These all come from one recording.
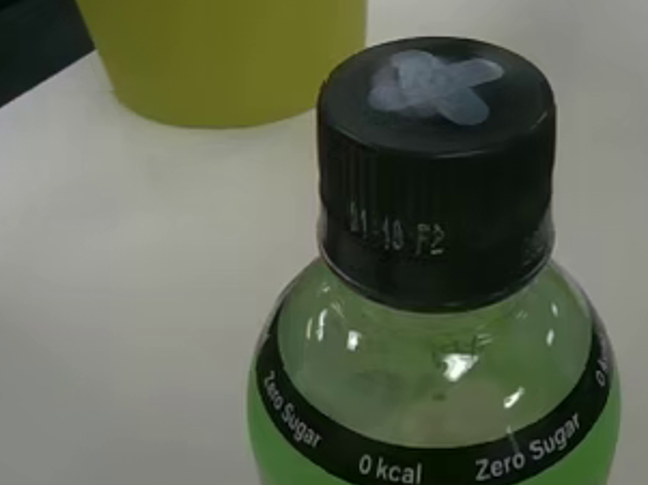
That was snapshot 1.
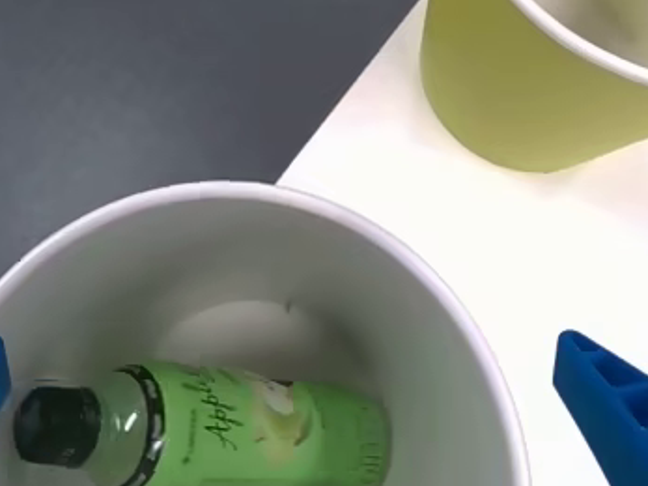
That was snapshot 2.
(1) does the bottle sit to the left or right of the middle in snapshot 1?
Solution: right
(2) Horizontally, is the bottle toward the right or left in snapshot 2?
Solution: left
